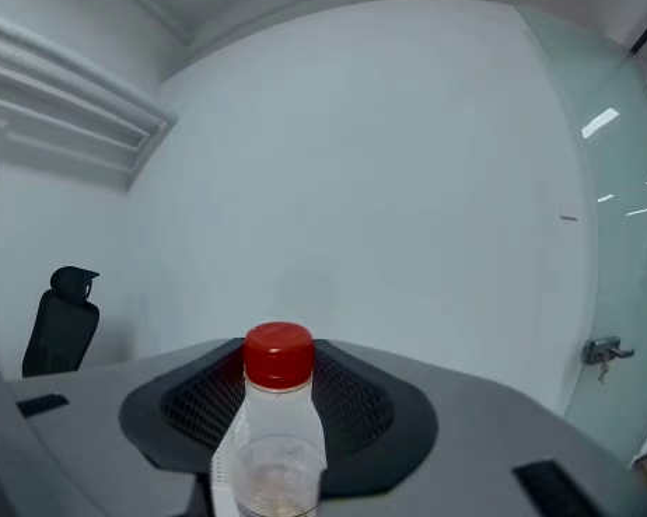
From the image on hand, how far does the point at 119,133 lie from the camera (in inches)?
35.46

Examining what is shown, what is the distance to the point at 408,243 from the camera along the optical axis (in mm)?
668

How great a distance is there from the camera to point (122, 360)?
109.8cm

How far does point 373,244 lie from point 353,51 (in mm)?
831

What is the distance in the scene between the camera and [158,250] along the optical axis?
95.4 cm

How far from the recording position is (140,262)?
1002mm

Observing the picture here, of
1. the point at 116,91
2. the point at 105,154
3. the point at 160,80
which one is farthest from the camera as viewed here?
the point at 160,80

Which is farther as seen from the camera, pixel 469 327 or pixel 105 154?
pixel 105 154

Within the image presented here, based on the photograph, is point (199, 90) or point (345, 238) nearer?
point (345, 238)

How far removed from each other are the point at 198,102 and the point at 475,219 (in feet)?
4.755

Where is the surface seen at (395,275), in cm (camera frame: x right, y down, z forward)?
(22.9, 5.5, 67.9)

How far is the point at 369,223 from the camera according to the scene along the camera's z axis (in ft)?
2.282

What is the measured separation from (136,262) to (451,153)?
5.507ft

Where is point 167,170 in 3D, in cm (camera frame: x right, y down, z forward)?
(-88.8, -49.9, 94.6)

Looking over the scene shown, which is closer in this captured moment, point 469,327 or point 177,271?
point 469,327

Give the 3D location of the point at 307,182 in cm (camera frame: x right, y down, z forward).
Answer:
(-5.4, -27.5, 74.4)

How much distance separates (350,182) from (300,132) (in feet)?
0.981

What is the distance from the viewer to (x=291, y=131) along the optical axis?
75.4 centimetres

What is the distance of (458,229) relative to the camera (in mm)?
629

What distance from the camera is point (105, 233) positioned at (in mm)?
976

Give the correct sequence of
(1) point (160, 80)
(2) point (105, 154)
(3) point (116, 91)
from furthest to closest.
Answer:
(1) point (160, 80)
(2) point (105, 154)
(3) point (116, 91)

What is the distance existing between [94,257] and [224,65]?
4.933 feet

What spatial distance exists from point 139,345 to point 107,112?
1.539 meters
